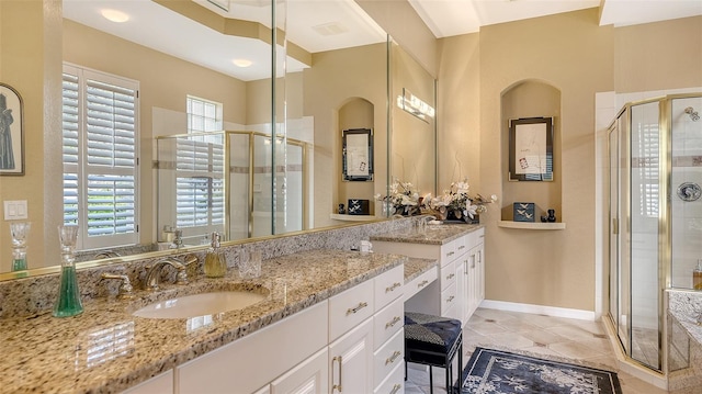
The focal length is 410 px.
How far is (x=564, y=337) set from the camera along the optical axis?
346 centimetres

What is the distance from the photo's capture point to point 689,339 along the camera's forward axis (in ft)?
6.93

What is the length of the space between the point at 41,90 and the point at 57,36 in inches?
6.8

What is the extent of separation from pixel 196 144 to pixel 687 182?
3316 mm

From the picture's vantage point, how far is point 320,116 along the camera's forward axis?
8.27ft

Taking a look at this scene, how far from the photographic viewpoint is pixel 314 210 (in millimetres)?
2434

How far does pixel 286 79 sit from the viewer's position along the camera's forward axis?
2.18 m

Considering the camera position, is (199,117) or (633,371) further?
(633,371)

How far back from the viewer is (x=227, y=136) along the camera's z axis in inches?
72.6

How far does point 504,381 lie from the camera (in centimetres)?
265

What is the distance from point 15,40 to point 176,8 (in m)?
0.60

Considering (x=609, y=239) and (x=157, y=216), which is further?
(x=609, y=239)

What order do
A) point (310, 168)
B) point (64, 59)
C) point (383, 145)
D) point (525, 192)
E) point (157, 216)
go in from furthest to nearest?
point (525, 192) > point (383, 145) > point (310, 168) > point (157, 216) > point (64, 59)

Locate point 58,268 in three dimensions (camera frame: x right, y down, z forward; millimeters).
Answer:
(-850, 207, 1181)

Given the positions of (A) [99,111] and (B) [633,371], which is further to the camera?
(B) [633,371]

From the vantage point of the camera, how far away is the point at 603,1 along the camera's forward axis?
347 centimetres

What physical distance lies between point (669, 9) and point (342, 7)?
2.94 meters

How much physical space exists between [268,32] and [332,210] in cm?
113

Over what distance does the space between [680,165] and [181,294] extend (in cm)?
329

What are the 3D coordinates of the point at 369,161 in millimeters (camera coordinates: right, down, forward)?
(143, -277, 3205)

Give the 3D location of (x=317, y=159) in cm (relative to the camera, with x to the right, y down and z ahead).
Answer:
(-20, -23, 249)

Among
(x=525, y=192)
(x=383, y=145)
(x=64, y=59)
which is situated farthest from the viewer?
(x=525, y=192)

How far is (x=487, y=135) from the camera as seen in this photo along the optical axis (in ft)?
14.0
